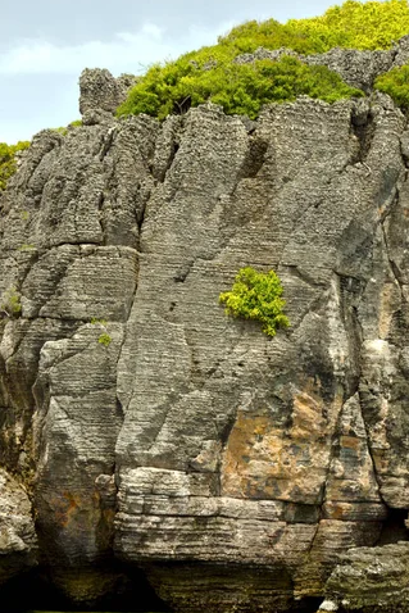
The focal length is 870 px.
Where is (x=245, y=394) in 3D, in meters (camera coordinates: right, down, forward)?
(0.78, 1.67, 16.51)

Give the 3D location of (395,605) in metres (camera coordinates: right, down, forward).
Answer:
(3.29, 5.16, 14.78)

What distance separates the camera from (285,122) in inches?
700

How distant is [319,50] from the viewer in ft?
67.8

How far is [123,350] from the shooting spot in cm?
1678

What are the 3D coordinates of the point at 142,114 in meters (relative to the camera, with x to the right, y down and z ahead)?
(-1.29, -4.00, 18.34)

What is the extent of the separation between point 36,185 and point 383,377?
8.44 metres

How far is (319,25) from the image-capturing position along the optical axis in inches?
946

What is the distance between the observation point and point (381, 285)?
1774cm

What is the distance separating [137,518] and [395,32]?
15.2 meters

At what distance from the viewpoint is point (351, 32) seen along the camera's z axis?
927 inches

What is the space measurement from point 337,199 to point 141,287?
14.1ft

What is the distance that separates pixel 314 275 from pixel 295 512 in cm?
463

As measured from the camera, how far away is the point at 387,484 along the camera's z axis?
17050 millimetres

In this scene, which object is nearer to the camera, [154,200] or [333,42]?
[154,200]

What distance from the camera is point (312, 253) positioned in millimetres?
17166

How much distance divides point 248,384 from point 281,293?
1920 millimetres

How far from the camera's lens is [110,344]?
16.8m

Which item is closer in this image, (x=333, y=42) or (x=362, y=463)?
(x=362, y=463)

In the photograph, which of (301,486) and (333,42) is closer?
(301,486)

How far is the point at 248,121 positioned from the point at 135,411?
21.2 feet
